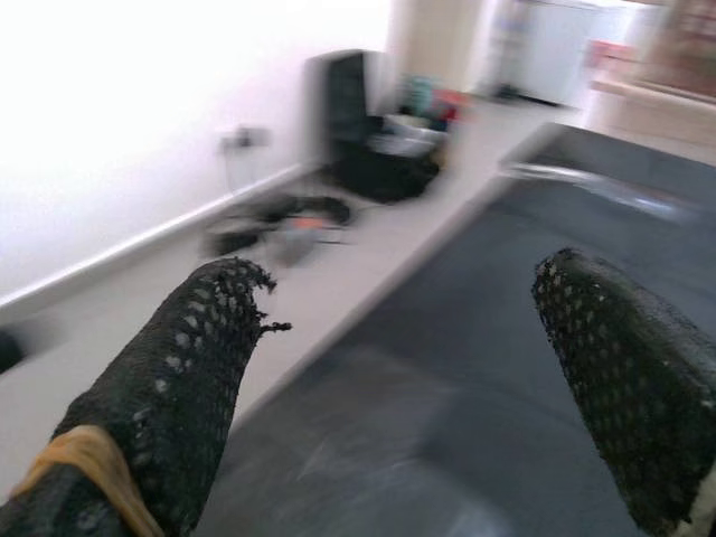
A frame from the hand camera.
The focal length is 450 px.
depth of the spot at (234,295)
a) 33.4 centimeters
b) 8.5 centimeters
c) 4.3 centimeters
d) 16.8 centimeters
b)
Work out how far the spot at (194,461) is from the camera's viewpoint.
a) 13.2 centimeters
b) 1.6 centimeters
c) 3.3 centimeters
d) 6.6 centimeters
d)
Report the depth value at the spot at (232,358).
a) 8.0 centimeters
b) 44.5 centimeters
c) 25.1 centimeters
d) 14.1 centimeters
a)
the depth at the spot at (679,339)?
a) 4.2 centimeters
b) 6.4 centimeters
b)
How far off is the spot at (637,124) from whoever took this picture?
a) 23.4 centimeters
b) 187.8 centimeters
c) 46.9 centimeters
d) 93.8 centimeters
d)
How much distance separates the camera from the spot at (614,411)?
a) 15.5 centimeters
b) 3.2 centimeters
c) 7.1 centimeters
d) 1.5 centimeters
c)
